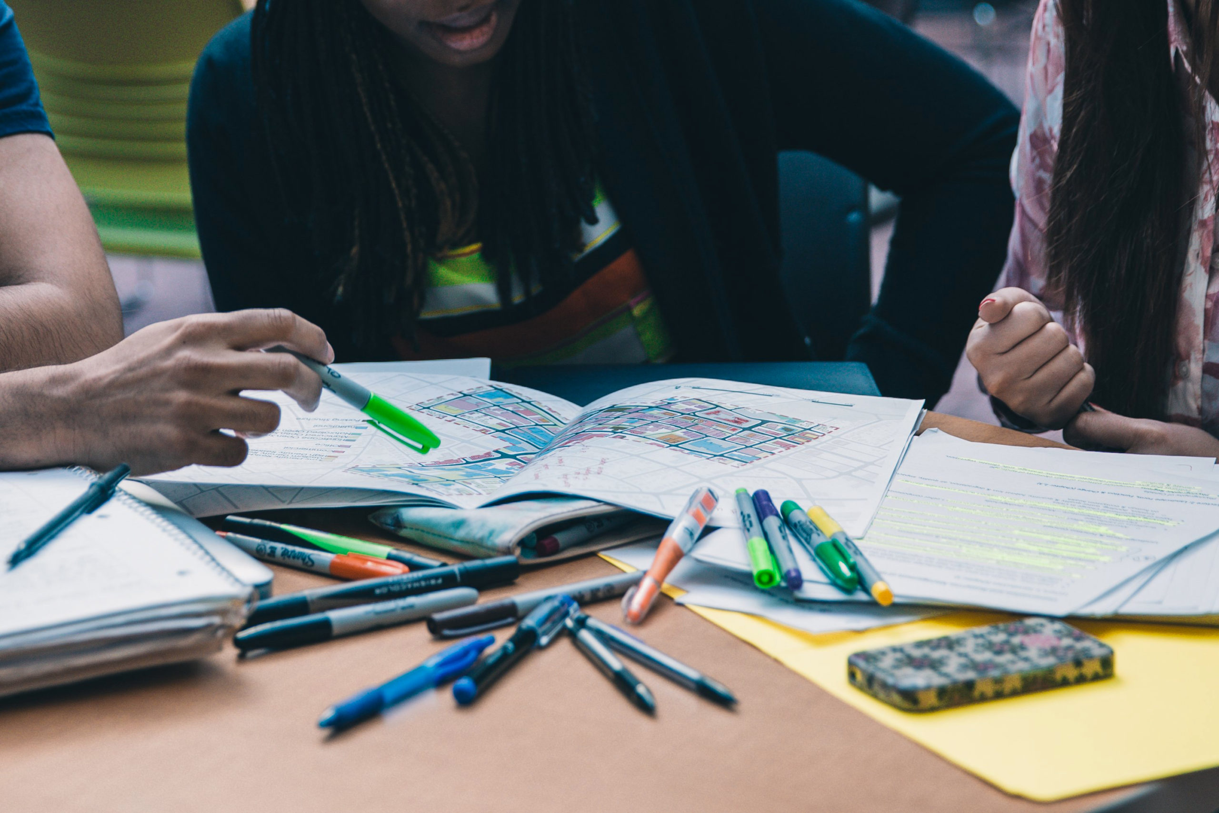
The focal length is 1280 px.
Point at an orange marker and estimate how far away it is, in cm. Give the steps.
Position in the image: (316, 558)
Opposite edges: (216, 531), (406, 570)
Size in pixels = sqrt((406 - 216)^2 + (570 - 531)^2) = 194 px
Real size ≈ 10.2 cm
Depth = focal length * real size / size in pixels = 1280 * 10.2 / 194 = 67.3 cm
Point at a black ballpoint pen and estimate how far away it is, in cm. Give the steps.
Position in the image: (386, 588)
Opposite edges: (250, 613), (518, 564)
Size in pixels = sqrt((518 - 250)^2 + (613 - 564)^2) = 272 px
Real size ≈ 13.5 cm
Depth = focal length * real size / size in pixels = 1280 * 13.5 / 272 = 63.5 cm
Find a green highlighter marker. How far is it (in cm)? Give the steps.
Position in the image: (324, 541)
Opposite edges: (224, 522), (444, 563)
Size in pixels = sqrt((444 - 224)^2 + (563 - 522)^2) = 224 px
Real size ≈ 12.2 cm
Depth = focal length * real size / size in pixels = 1280 * 12.2 / 224 = 69.7 cm
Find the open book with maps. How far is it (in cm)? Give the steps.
Position in the image: (567, 451)
Opposite edges: (146, 481), (908, 438)
Size in pixels = sqrt((908 - 146)^2 + (481 - 438)^2) = 763 px
Real size ≈ 47.2 cm
Depth = focal length * real size / size in pixels = 1280 * 47.2 / 763 = 79.2 cm
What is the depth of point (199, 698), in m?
0.561
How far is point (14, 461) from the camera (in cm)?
72.5
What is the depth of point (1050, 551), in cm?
64.2
